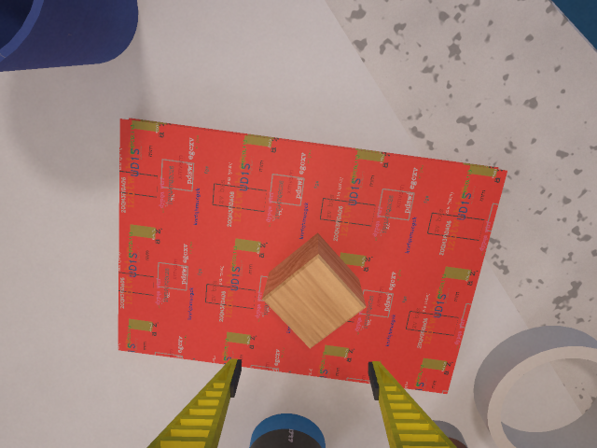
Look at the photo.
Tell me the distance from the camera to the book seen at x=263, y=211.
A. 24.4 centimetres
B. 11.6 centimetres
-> A.
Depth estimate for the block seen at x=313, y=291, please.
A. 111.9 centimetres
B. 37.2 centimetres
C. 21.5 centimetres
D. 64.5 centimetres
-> C.
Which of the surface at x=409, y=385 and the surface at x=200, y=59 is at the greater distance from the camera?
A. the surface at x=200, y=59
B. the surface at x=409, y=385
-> B.
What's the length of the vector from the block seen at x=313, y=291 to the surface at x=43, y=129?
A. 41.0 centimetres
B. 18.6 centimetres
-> B.
